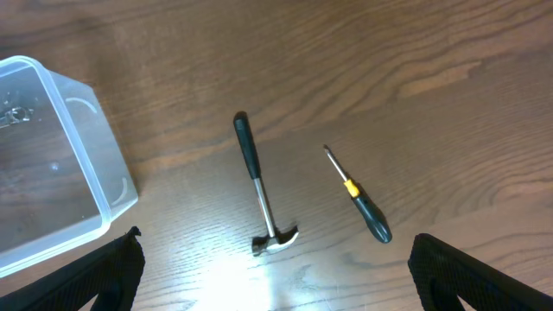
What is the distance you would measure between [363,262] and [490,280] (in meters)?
0.352

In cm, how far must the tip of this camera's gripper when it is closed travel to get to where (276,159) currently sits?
27.8

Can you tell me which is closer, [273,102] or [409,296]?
[273,102]

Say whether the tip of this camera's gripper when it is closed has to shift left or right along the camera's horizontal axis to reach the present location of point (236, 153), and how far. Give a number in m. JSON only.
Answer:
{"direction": "left", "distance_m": 0.049}

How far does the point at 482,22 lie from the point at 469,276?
0.427 meters

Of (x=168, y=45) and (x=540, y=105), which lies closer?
(x=168, y=45)

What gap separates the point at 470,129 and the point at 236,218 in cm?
34.0

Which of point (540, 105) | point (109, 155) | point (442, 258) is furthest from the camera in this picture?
point (540, 105)

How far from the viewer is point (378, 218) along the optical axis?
37.0 centimetres

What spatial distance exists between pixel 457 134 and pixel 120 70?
17.82 inches

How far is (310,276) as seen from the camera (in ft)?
1.270

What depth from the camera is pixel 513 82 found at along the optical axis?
1.232 feet

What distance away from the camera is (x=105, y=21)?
349 mm

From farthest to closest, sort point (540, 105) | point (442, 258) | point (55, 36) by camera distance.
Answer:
point (540, 105) → point (55, 36) → point (442, 258)

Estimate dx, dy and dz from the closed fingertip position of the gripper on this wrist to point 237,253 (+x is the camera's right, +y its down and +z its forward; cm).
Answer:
(-5.0, 10.0, 28.5)

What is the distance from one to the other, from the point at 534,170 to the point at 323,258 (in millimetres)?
318

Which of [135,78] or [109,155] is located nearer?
[109,155]

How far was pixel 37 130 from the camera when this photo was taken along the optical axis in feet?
1.169

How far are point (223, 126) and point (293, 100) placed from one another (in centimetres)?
9.7

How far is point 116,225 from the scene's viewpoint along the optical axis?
1.221 feet

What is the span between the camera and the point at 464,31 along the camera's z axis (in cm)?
36.7

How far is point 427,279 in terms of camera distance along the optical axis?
8.5 cm

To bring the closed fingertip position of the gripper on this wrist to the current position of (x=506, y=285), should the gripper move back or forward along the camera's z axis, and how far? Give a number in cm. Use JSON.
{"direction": "back", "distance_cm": 3.1}

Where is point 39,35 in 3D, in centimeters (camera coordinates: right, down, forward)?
(-29.3, -14.8, 34.7)

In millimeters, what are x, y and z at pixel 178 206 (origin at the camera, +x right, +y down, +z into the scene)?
(-127, 69, 372)

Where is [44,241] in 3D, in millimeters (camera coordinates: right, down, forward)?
(-301, 114, 364)

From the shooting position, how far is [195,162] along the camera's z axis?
368mm
